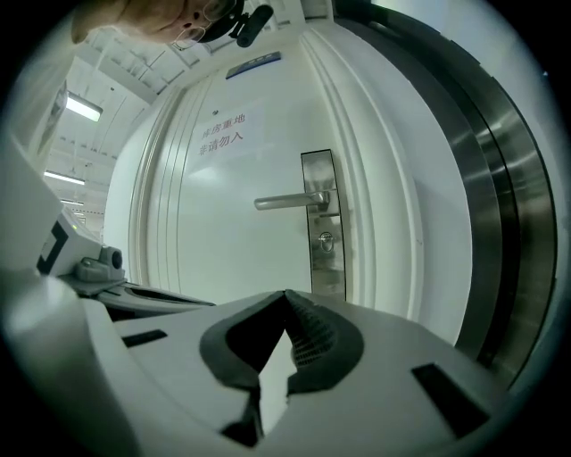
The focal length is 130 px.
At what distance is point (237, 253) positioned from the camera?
1.049 feet

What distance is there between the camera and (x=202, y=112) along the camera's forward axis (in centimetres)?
44.9

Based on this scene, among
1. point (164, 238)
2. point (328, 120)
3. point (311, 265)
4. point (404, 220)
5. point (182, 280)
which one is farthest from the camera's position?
point (164, 238)

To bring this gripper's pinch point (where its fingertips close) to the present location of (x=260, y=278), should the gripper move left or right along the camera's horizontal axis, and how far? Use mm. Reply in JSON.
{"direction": "left", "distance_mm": 53}

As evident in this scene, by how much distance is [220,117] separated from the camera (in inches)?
15.78

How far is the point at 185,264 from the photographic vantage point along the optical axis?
0.372m

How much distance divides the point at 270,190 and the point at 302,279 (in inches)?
8.46

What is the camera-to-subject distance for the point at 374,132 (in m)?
0.217

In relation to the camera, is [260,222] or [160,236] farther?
[160,236]

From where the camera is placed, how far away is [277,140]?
32.5cm

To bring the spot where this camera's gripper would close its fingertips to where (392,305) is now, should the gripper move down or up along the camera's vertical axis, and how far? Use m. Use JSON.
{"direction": "down", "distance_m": 0.087}

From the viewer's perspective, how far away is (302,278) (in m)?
0.271

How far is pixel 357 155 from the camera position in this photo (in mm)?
235

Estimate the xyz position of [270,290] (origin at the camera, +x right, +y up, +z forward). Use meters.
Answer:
(-0.034, -0.143, 0.287)

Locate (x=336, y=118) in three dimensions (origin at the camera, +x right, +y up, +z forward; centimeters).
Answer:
(12.1, 25.9, 25.8)

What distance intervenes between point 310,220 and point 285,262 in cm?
10.3

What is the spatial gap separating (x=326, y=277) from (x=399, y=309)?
0.150m

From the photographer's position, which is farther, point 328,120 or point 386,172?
point 328,120

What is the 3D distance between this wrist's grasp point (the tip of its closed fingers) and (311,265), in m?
0.171

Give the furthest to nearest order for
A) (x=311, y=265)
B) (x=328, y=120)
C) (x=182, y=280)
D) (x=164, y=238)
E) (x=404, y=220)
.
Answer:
(x=164, y=238)
(x=182, y=280)
(x=328, y=120)
(x=311, y=265)
(x=404, y=220)

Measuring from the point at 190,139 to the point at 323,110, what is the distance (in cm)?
52.5

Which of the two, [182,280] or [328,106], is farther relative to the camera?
[182,280]

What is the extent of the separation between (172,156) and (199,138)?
18.4 cm

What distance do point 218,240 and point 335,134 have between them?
15.93 inches

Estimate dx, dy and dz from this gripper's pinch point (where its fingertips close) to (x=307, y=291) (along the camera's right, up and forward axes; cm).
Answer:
(5.2, -8.2, 15.9)

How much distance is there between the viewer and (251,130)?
0.352 m

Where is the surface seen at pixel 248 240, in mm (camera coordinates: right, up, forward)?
(-90, -32, 315)
